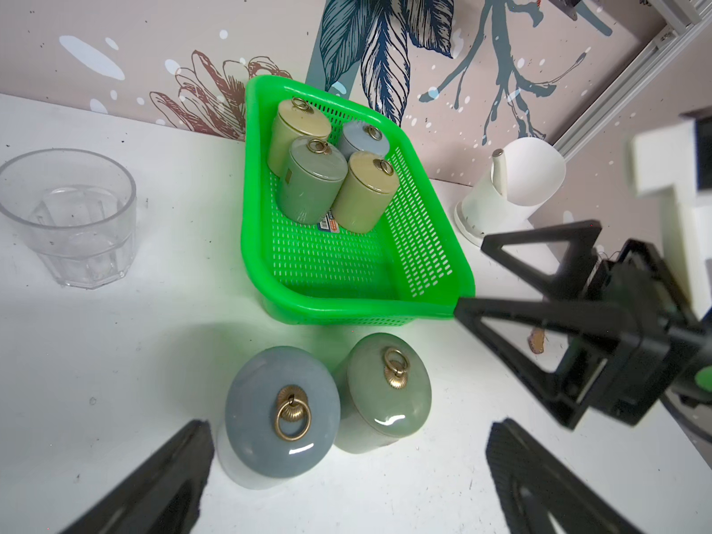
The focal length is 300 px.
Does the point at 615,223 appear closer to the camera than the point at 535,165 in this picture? no
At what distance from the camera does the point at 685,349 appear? 13.4 centimeters
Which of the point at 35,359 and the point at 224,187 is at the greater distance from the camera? the point at 224,187
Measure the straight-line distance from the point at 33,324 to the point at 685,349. 42.2 centimeters
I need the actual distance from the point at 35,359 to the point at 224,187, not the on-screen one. 25.6 centimeters
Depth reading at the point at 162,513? 7.4 centimeters
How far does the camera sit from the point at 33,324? 24.1 centimeters
